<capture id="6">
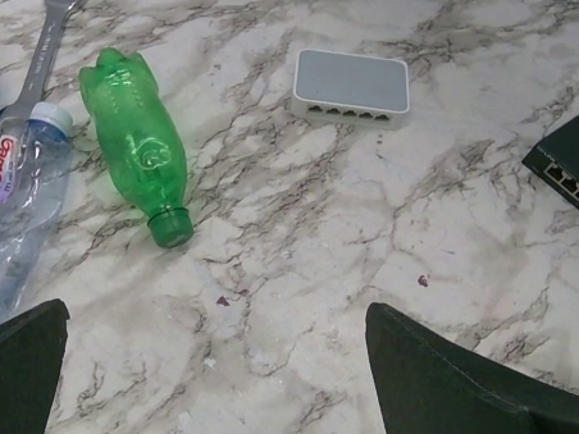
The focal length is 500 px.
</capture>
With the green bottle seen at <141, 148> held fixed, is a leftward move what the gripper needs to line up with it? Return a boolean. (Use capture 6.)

True

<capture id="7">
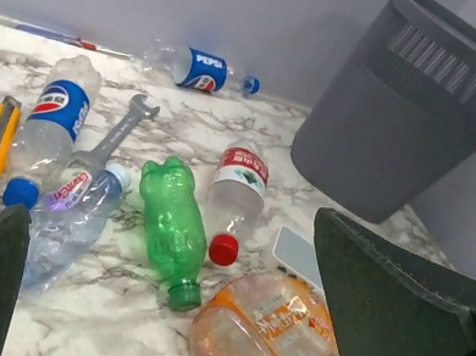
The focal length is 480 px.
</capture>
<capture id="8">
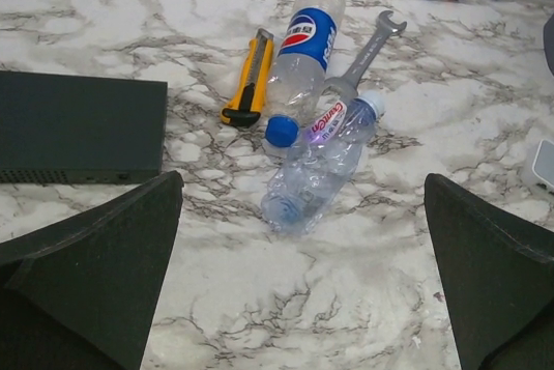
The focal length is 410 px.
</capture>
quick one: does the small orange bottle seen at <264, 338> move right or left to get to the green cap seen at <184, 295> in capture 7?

Left

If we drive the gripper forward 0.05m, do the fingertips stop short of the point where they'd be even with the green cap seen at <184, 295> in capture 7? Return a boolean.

True

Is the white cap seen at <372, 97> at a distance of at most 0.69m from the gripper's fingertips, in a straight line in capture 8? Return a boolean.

True

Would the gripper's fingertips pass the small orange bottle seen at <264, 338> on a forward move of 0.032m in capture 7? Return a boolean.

False

